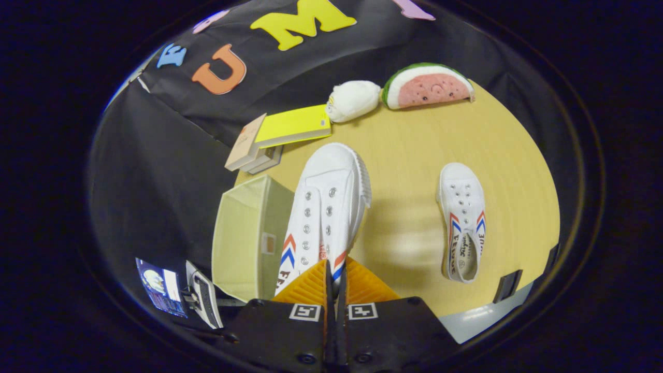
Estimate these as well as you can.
1. depth of the wooden table at 409,155
Measure in inches. Just the number.
13.3
2. Depth ordering question: the white plush at 352,100 in front of the yellow cover at 290,127 relative to the camera?
Yep.
3. What distance separates the beige storage box at 244,232 from the camera (inches)? Just the number.
15.4
4. Need the farther of the spot at pixel 326,218 and the watermelon-slice plush at 427,85 from the camera.
watermelon-slice plush at 427,85
5. Camera distance of the spot at pixel 457,276 (inches)? Just the number.
6.3
6. Depth order question: does the spot at pixel 334,262 come after the spot at pixel 421,229 going away from the camera?
Nope.
7. Distance of the spot at pixel 378,225 from camera < 6 in?
Nope.
